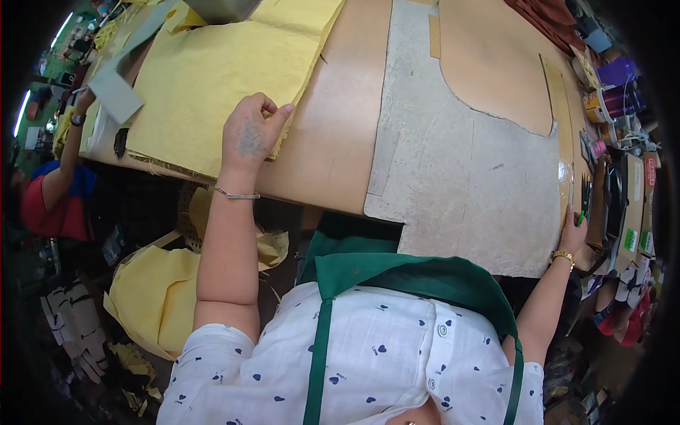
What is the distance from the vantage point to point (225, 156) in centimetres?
22.4

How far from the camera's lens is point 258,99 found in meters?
0.225

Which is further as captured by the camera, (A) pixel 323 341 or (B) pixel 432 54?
(B) pixel 432 54

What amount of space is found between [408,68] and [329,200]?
24.5 centimetres

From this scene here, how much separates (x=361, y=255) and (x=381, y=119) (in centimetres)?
19.7

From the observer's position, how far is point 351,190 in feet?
0.989

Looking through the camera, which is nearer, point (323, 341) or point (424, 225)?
point (323, 341)

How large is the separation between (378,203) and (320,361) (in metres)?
0.219

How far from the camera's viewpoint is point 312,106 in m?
0.295

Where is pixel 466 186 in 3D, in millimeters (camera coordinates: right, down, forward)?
(194, -46, 287)

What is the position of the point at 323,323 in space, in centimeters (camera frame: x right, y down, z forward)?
(-1.2, 8.6, 16.2)

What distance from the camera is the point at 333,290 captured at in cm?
18.9

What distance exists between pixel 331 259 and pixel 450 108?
0.282 meters

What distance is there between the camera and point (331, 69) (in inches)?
11.24

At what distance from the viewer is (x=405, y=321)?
0.169 m

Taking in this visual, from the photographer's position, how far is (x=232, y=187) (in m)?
0.215

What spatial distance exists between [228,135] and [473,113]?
0.354 meters

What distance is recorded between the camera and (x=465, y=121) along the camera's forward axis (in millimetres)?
273

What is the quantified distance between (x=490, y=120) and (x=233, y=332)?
0.463 metres

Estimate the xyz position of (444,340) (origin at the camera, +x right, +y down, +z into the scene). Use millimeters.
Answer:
(95, 111, 155)
